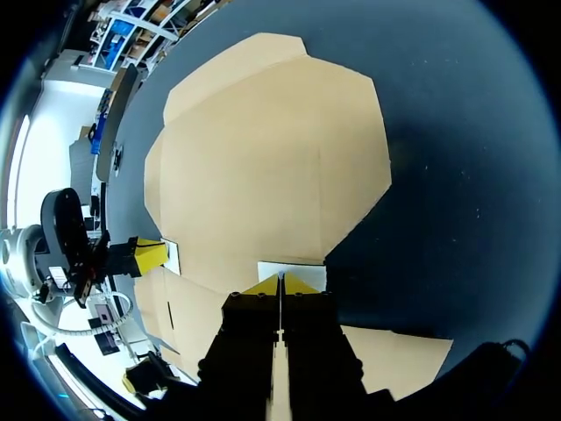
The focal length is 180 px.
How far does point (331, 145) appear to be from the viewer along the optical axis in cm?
9.2

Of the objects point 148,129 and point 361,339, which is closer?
point 361,339

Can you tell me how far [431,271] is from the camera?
0.220ft

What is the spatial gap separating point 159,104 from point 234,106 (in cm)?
20.2

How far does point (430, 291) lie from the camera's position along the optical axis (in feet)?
0.216

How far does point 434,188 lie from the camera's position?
0.067 metres

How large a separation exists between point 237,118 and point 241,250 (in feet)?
0.315

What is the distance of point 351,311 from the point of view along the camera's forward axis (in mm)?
86

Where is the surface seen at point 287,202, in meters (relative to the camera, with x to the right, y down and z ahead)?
(0.003, -0.005, 0.104)

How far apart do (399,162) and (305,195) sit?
2.09 inches

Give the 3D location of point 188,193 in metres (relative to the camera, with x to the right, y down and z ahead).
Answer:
(-0.084, -0.016, 0.151)

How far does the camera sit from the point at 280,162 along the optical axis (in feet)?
0.350

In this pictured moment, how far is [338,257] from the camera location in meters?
0.091

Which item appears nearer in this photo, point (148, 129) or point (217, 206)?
point (217, 206)

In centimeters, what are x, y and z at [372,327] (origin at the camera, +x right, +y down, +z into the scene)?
(5.0, 6.5, 8.0)

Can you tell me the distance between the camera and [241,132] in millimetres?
122

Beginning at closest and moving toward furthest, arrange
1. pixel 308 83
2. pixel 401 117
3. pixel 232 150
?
pixel 401 117 < pixel 308 83 < pixel 232 150

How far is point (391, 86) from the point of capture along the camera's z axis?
0.074 metres

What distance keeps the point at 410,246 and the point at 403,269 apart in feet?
0.041

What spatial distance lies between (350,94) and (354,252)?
0.287ft

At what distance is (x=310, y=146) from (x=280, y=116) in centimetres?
3.1

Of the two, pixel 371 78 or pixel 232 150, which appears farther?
pixel 232 150

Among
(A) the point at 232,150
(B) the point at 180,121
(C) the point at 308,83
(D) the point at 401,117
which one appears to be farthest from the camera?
(B) the point at 180,121
